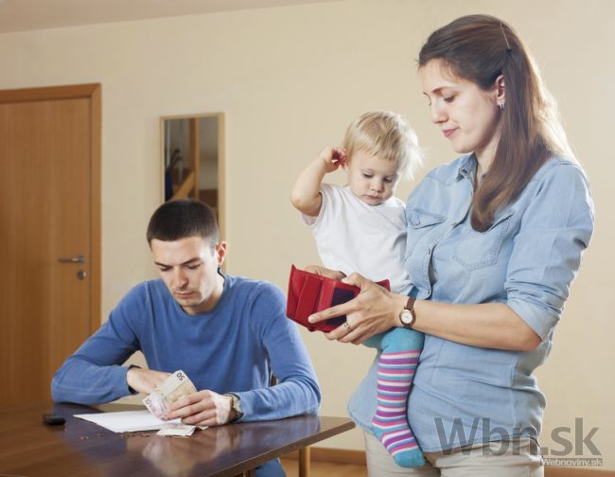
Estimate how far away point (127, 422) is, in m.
2.051
